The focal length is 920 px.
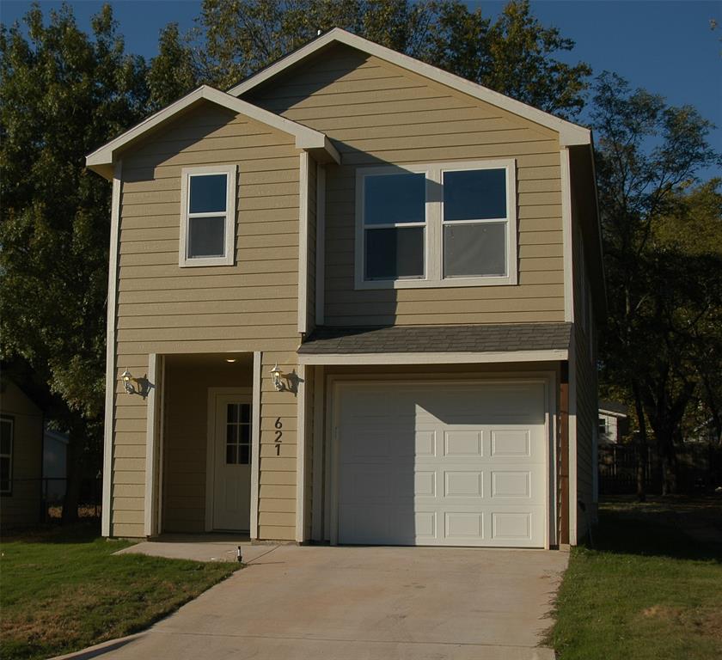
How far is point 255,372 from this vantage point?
40.4ft

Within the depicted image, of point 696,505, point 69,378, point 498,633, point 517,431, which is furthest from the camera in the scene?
point 696,505

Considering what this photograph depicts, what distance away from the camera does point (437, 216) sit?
1272cm

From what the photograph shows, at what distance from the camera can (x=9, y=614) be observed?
8406 mm

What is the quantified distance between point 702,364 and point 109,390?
21192 mm

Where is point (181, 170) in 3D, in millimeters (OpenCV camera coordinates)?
(-2533, -2254, 13000)

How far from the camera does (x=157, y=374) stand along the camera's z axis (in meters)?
12.7

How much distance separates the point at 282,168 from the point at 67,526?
9245mm

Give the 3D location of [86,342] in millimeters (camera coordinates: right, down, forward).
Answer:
(-5007, 227, 16766)

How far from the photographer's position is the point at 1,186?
17.6 m

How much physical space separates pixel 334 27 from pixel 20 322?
7.81 meters

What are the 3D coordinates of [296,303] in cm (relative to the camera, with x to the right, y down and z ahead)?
(-87, -35, 1234)

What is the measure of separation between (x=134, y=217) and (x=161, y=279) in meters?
1.03

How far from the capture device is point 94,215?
56.2 feet

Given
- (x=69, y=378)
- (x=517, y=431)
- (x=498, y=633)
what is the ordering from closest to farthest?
(x=498, y=633) < (x=517, y=431) < (x=69, y=378)

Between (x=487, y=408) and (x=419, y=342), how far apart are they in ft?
4.27

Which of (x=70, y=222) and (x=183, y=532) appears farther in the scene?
(x=70, y=222)

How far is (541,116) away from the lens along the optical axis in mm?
12312

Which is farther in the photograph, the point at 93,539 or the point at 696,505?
the point at 696,505

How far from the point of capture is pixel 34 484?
767 inches

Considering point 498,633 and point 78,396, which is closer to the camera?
point 498,633

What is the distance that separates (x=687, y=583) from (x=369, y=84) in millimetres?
7937

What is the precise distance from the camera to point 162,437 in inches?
502
